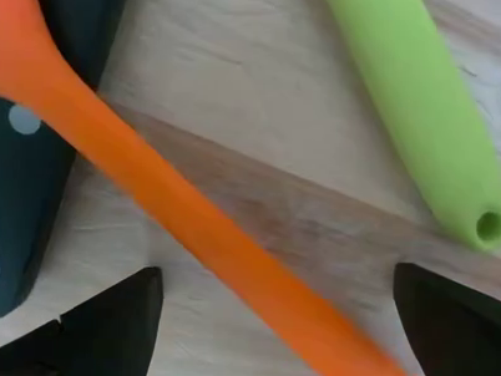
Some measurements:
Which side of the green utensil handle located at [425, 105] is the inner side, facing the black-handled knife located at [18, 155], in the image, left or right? left
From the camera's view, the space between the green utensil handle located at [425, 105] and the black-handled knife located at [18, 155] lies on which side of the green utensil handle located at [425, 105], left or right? left
